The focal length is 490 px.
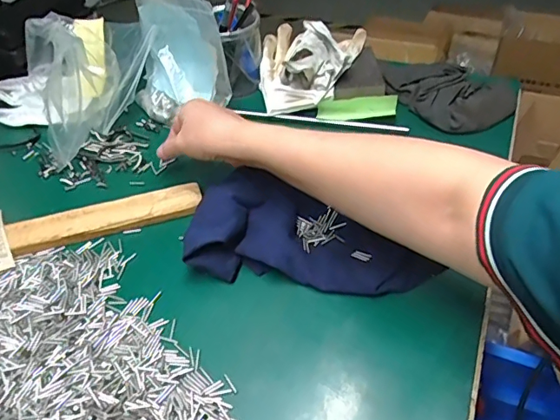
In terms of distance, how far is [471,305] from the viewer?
0.400m

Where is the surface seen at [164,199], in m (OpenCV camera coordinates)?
(-0.117, -0.011, 0.498)

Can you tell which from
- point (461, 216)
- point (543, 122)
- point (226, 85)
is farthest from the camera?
point (543, 122)

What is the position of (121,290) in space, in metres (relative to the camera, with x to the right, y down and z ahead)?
(-0.143, 0.072, 0.440)

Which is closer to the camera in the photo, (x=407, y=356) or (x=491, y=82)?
(x=407, y=356)

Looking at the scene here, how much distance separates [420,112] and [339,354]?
0.333m

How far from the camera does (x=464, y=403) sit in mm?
354

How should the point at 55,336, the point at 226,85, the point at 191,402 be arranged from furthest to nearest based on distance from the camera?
the point at 226,85 > the point at 55,336 > the point at 191,402

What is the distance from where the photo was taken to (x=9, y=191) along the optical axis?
55.3 cm

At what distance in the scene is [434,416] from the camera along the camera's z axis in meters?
0.348

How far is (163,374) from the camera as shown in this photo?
374 mm

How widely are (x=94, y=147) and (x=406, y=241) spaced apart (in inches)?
15.47

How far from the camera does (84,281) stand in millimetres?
441

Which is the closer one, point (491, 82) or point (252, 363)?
point (252, 363)

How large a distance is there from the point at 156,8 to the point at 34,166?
23.4 cm

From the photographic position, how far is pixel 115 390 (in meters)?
0.360

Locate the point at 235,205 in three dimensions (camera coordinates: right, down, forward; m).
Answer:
(-0.040, -0.004, 0.439)

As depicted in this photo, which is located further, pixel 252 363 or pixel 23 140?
pixel 23 140

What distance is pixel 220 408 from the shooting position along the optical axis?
358 millimetres

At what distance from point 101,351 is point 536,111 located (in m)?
0.973

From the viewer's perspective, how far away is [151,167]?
0.556 meters

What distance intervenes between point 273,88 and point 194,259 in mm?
282

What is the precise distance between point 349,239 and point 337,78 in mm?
239
